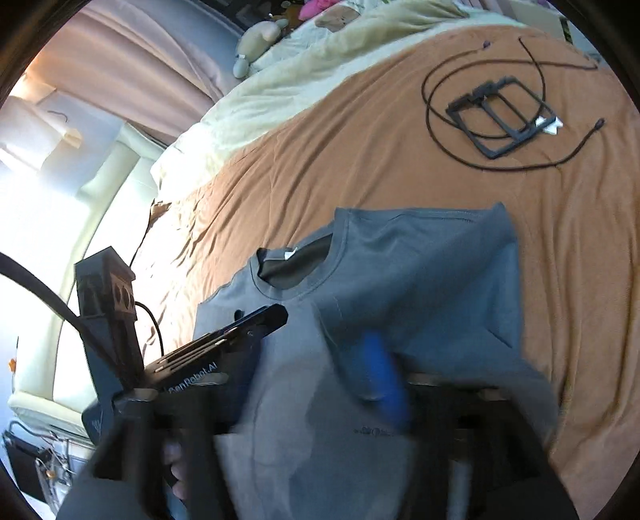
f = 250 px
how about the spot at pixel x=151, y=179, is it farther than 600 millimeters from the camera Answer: yes
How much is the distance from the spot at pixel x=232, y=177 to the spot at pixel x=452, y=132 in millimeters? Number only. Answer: 622
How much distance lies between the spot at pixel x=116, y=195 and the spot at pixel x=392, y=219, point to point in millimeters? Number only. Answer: 1559
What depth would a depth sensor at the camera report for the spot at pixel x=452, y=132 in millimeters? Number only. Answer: 266
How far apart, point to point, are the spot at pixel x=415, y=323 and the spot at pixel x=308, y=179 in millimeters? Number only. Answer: 319
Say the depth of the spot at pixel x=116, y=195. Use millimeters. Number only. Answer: 1074
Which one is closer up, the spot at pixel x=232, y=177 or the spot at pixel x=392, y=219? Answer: spot at pixel x=392, y=219
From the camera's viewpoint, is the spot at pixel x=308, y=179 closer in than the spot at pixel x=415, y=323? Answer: no
